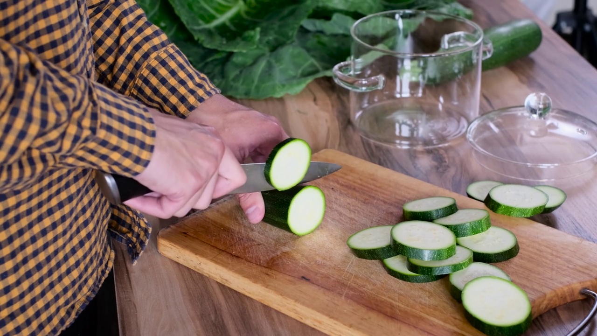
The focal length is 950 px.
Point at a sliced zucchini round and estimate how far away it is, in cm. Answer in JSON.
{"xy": [491, 245], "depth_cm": 102.5}
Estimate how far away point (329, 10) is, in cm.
153.2
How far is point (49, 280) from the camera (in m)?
0.908
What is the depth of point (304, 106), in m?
1.413
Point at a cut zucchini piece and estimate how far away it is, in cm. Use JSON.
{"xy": [423, 240], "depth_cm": 100.4}
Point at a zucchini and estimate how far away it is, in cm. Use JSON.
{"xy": [441, 264], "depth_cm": 98.0}
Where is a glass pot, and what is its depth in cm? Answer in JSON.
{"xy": [413, 76], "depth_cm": 127.6}
